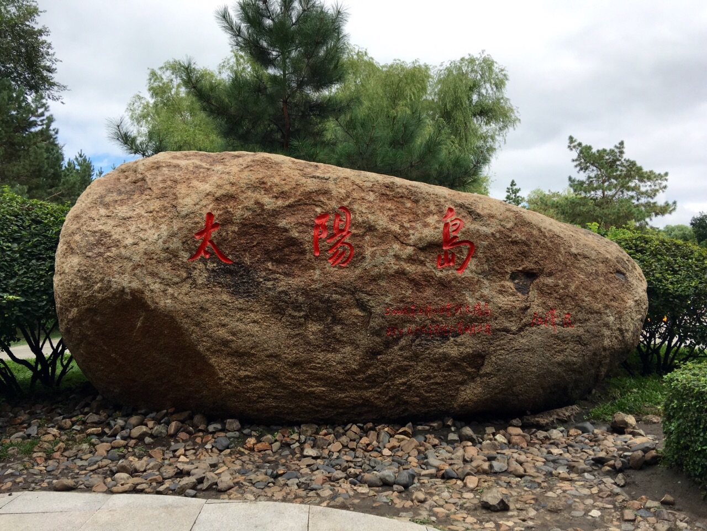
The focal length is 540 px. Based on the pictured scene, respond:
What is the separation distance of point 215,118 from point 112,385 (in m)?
5.14

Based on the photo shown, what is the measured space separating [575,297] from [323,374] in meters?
2.35

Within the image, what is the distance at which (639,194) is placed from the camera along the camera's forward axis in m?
26.6

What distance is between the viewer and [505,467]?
3951 mm

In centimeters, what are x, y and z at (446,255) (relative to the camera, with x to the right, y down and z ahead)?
(77, -8, 452)

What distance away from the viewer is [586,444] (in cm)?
443

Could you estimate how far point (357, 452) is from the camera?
4184 mm

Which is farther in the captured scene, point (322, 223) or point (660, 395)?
point (660, 395)

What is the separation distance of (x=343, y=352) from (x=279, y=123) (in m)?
5.44

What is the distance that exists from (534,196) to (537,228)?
34190 mm

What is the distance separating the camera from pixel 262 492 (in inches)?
138

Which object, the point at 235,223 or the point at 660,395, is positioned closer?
the point at 235,223

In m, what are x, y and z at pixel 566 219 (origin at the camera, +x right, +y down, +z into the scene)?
(10.32, -2.21, 26.28)

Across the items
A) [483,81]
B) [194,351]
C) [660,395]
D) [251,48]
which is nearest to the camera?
[194,351]

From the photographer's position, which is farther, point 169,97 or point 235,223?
point 169,97

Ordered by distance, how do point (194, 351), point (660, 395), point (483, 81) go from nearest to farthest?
point (194, 351) < point (660, 395) < point (483, 81)

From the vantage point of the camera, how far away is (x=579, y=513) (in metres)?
3.30

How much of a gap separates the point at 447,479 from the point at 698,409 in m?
1.65

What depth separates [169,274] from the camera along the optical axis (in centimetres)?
414

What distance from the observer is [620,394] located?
5.52 meters

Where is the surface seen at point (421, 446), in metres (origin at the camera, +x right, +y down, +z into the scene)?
(0.54, 1.44, 4.32)

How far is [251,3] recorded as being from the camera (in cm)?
819

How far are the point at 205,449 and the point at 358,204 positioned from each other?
89.2 inches
